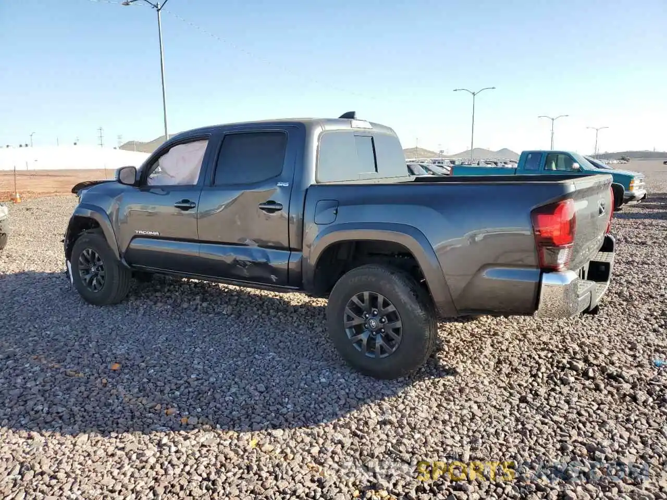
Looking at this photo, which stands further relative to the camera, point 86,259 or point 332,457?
point 86,259

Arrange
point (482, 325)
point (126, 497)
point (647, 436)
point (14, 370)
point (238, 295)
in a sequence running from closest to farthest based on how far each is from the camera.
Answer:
point (126, 497), point (647, 436), point (14, 370), point (482, 325), point (238, 295)

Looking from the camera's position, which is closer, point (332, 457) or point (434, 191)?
point (332, 457)

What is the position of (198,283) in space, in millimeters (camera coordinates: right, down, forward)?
(-1767, 434, 6977)

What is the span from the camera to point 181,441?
325cm

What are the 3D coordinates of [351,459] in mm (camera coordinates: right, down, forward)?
(104, 1216, 3092)

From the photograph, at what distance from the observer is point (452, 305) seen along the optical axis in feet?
12.4

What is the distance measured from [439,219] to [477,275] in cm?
47

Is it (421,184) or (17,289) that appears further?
(17,289)

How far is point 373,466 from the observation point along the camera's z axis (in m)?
3.00

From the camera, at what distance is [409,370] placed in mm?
3980

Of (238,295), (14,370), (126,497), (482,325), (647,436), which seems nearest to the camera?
(126,497)

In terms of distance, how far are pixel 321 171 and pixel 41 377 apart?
2.75 metres

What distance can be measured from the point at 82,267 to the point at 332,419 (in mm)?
3994

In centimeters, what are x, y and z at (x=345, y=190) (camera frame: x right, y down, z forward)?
(10, -46, 414)

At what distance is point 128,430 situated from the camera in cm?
338

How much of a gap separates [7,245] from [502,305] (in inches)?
401

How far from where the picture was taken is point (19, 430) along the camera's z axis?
3.37 metres

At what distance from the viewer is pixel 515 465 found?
9.86 ft

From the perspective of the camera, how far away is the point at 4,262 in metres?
8.55

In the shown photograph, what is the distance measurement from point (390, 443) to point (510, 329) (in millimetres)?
2409

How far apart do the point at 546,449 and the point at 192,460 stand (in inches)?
81.8

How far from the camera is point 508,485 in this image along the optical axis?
284 centimetres
